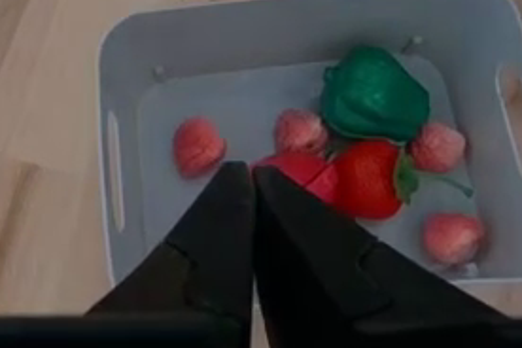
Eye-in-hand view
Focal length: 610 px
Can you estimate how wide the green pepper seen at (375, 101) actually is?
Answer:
5.4 centimetres or so.
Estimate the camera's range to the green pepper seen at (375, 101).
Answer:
Depth: 30.8 centimetres.
